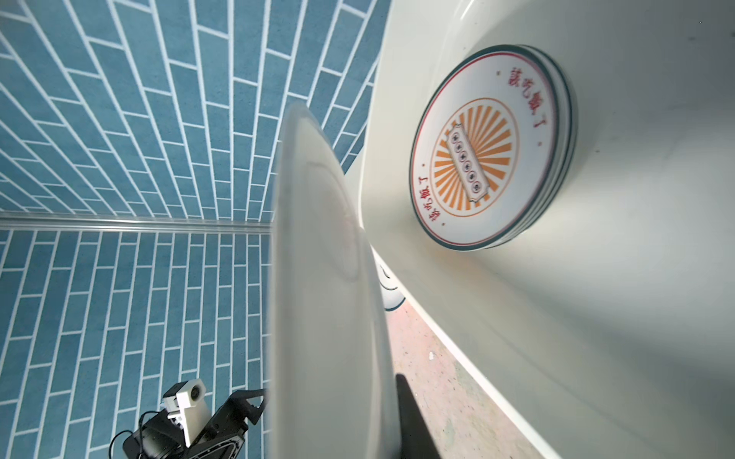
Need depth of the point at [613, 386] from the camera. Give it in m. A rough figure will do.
That's 0.17 metres.
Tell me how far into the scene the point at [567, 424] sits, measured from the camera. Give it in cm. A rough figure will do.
It's 15 centimetres away.
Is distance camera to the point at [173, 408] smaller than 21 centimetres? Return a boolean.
False
